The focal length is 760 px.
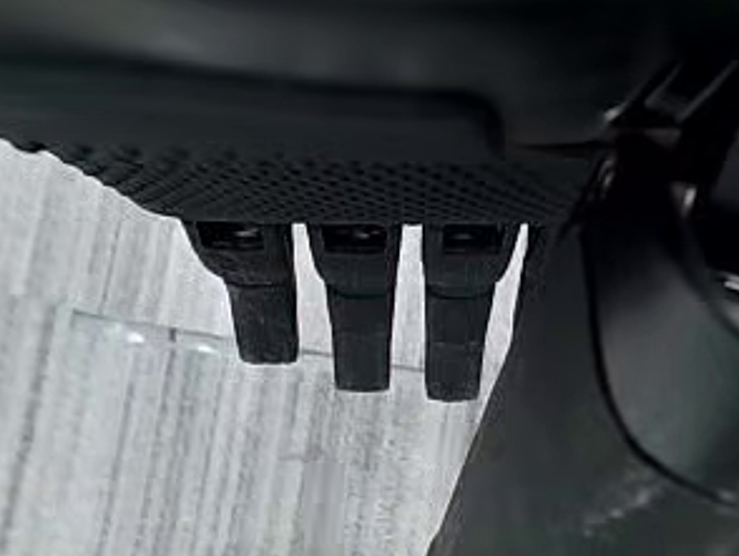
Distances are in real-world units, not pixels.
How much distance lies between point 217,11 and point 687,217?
0.113 ft

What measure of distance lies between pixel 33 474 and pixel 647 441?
2.045 ft

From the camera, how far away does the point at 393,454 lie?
0.610m

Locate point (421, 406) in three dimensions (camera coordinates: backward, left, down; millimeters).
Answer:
(-621, -43, 107)

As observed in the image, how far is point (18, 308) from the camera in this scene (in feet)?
2.051

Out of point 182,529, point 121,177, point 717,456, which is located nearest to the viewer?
point 717,456

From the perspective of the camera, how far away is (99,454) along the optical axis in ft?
1.960

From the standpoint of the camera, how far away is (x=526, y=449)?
59 millimetres

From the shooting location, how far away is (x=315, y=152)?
70mm

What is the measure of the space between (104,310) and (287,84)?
607 mm

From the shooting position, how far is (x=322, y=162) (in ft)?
0.237

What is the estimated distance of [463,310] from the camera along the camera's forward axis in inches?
6.13

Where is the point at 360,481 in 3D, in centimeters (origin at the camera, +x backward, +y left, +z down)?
(-60.2, 0.7, 16.5)

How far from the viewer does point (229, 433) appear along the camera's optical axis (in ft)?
1.990

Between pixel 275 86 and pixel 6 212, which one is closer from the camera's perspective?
pixel 275 86

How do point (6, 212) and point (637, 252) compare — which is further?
point (6, 212)

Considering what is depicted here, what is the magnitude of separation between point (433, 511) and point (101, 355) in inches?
11.55

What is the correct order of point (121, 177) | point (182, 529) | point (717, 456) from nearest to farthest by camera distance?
point (717, 456) < point (121, 177) < point (182, 529)

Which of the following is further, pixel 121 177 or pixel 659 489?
pixel 121 177

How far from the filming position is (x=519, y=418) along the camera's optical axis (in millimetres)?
61

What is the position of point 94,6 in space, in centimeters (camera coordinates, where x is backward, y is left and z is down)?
(-5.4, 1.8, -1.7)

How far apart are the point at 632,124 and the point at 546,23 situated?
0.012 m

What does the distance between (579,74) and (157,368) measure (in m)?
0.599
